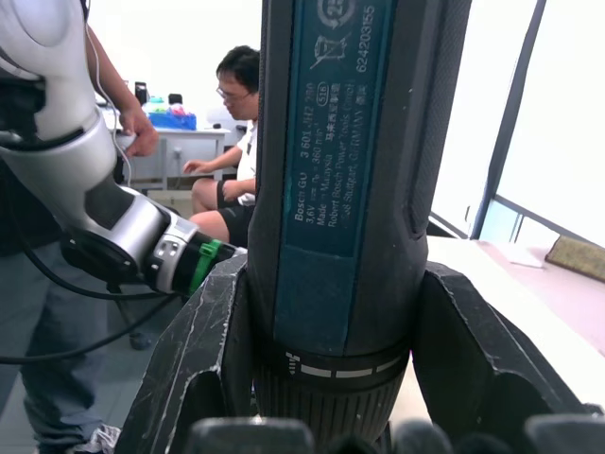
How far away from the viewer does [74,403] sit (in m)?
0.86

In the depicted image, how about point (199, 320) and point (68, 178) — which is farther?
point (68, 178)

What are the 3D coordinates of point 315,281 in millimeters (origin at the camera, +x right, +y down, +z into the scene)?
(2, 10, 69)

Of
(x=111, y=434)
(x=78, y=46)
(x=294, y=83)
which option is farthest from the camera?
(x=111, y=434)

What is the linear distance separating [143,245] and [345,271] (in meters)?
0.25

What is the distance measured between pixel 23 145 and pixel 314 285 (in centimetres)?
24.6

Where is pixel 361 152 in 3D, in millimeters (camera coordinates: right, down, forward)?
(9, -12, 61)

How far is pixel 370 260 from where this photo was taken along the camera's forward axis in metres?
0.07

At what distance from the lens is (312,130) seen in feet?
0.20

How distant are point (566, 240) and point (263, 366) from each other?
0.73 m

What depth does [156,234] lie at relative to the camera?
292mm

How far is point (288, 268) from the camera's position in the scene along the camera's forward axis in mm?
70

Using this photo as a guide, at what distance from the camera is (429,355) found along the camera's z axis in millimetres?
77

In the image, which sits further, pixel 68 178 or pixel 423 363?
pixel 68 178

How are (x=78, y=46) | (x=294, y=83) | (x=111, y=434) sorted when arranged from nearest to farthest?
(x=294, y=83)
(x=78, y=46)
(x=111, y=434)

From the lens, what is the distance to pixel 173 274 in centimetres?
28.9

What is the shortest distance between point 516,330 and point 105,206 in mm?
279

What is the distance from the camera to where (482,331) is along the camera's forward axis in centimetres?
6.4

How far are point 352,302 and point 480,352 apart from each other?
23 millimetres

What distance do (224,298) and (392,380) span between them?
4.2cm

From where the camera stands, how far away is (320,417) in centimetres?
8.2

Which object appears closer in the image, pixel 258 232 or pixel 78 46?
pixel 258 232

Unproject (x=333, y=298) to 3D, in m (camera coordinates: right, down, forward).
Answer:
(0.005, 0.014, 0.070)
